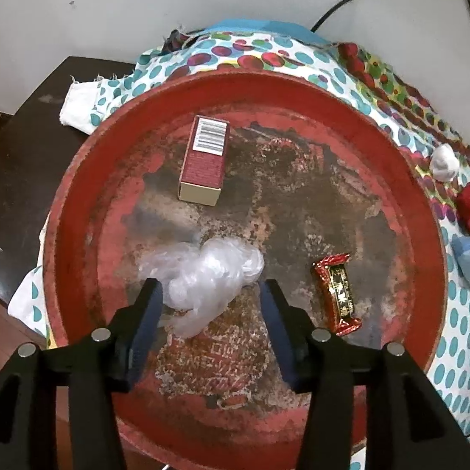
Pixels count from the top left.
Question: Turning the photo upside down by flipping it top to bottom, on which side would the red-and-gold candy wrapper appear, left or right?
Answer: right

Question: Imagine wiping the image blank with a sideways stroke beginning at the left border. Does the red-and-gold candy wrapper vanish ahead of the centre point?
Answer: no

